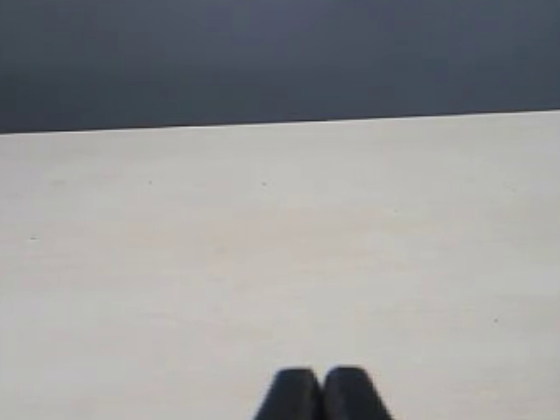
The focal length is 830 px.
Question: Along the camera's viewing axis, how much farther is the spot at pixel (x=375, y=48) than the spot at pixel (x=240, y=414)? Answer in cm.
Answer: 55.0 cm

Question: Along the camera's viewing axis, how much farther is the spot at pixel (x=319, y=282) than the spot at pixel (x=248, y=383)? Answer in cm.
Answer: 7.9 cm

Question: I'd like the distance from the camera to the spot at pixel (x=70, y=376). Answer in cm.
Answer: 43.3 cm

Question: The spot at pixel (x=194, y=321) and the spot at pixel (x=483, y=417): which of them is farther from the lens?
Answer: the spot at pixel (x=194, y=321)

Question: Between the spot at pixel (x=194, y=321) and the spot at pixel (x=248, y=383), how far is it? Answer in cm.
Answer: 6.4 cm

